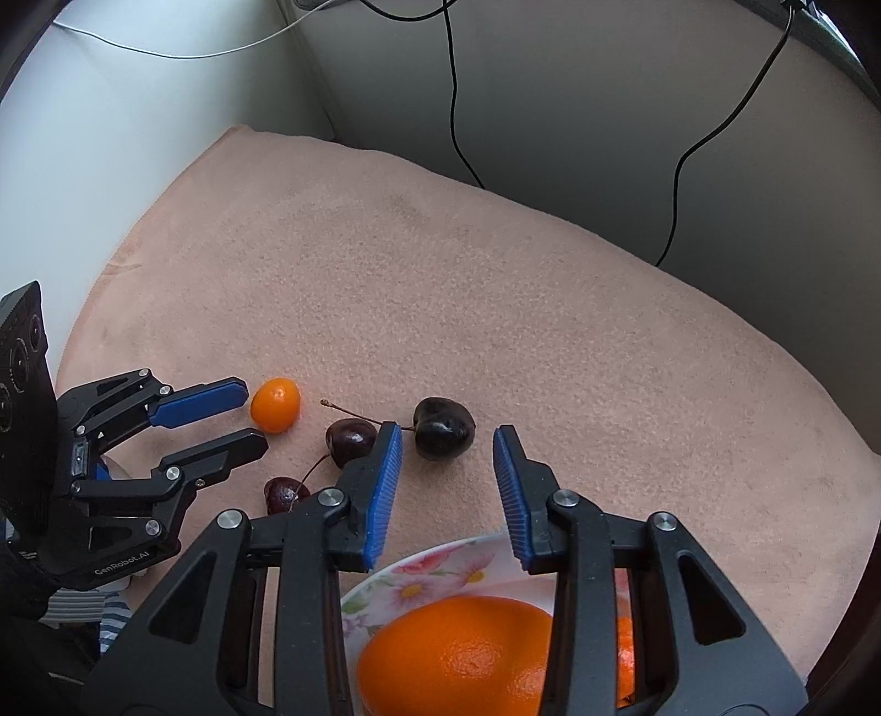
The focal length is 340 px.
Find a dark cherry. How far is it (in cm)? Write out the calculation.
Position in the image: (441, 421)
Opposite edges: (444, 398), (444, 460)
Size in pixels = 460 − 398 = 62 px
Real size ≈ 2.6 cm
Distance = focal length × real size ÷ size in pixels = 340 × 2.6 ÷ 62 = 14.3 cm
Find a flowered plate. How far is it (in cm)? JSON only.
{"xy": [478, 565], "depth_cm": 10.6}
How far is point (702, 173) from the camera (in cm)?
18.7
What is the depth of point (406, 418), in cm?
15.6
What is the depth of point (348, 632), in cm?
9.7
